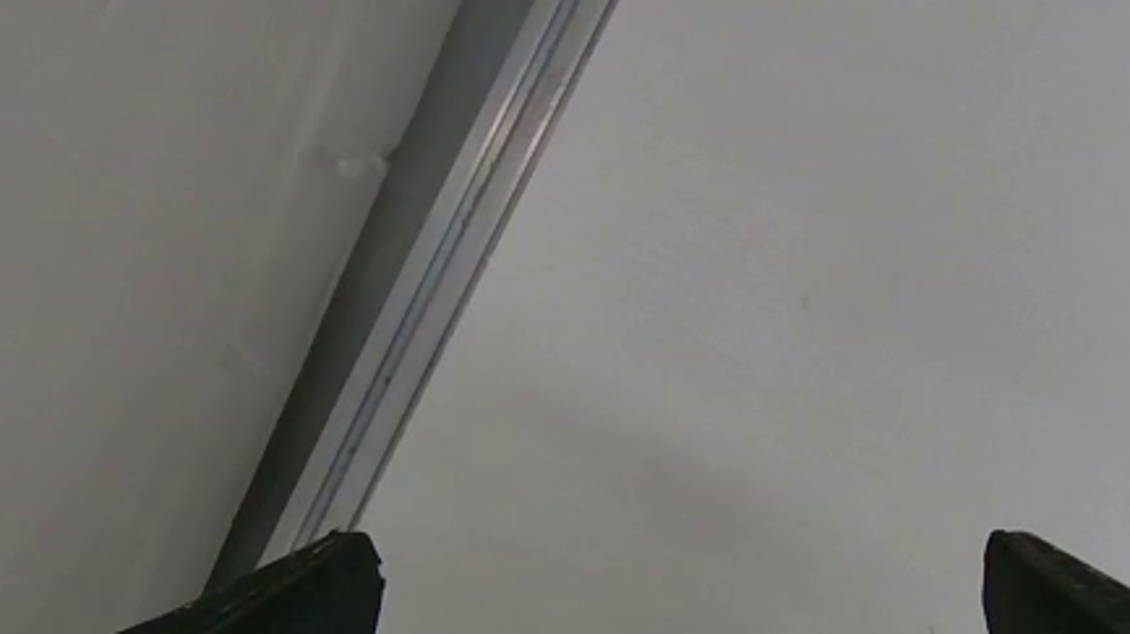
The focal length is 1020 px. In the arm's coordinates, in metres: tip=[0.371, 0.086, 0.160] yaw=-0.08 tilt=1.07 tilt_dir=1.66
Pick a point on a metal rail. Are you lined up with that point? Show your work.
Metal rail: at (497, 168)
Where the gripper would land if lowered vertically: (847, 575)
Gap right in the image: about -0.128 m
Gap up in the image: about 0.149 m
Image right, in the arm's axes = (cos(yaw), sin(yaw)) = (cos(-0.08), sin(-0.08)) = (0.997, -0.080)
Image up, in the arm's axes = (-sin(yaw), cos(yaw)) = (0.080, 0.997)
Move = gap right * image right + gap up * image up = -0.128 * (0.997, -0.080) + 0.149 * (0.080, 0.997) = (-0.116, 0.159) m
Target = tip + move = (0.371, 0.086) + (-0.116, 0.159) = (0.255, 0.245) m
Distance to move = sqrt((-0.116)^2 + 0.159^2) = 0.197 m
Lined up (within 0.02 m)? 0.197 >= 0.02, so no
